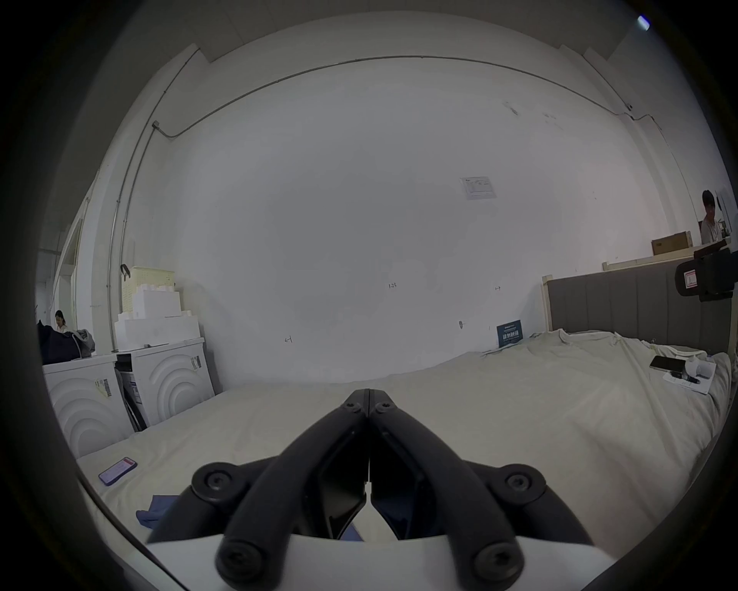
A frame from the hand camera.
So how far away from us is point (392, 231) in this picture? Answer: 46.5 inches.
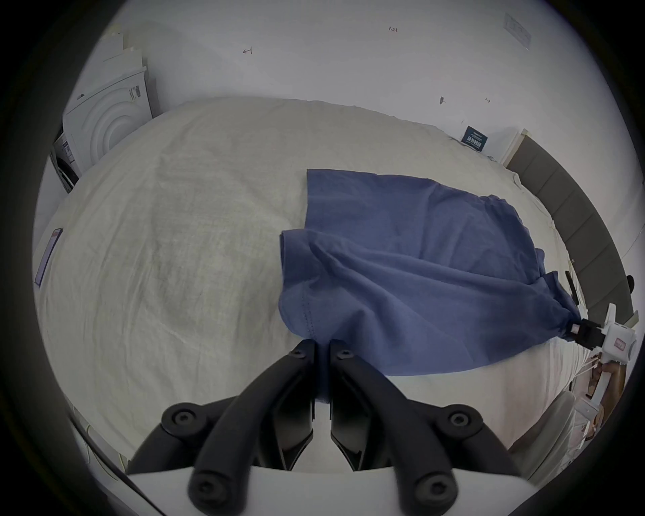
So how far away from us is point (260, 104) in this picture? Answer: 21.0 inches.
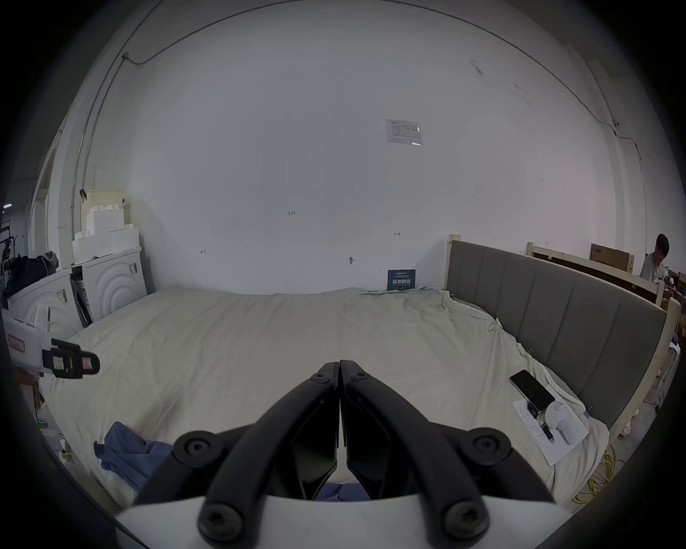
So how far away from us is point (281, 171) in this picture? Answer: 41.1 inches.
